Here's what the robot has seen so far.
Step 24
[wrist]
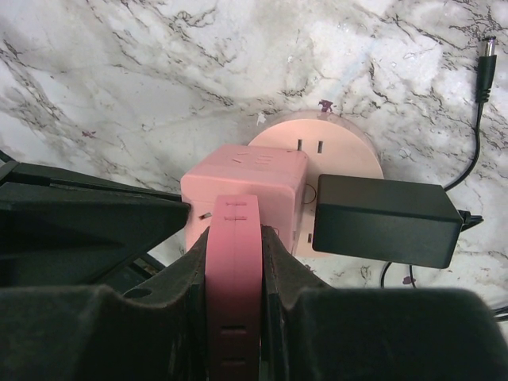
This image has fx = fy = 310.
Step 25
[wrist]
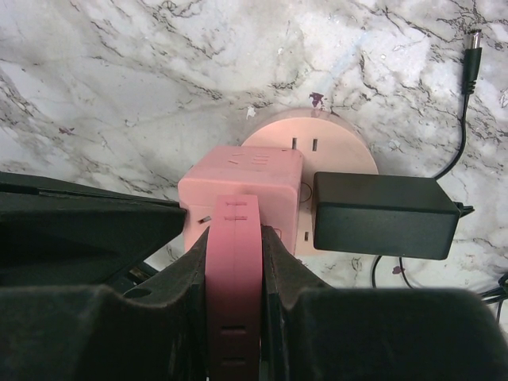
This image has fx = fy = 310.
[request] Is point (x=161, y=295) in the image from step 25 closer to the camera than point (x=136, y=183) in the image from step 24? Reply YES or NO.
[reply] YES
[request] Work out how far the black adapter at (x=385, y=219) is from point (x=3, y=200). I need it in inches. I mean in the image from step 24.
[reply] 6 inches
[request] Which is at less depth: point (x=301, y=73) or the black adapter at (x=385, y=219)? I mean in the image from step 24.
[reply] the black adapter at (x=385, y=219)
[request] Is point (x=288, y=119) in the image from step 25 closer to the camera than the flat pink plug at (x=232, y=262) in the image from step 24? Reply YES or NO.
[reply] NO
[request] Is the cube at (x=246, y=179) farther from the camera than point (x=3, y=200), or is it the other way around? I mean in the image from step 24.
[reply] the cube at (x=246, y=179)
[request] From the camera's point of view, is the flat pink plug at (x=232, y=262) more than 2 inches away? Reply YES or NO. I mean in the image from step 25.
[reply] YES
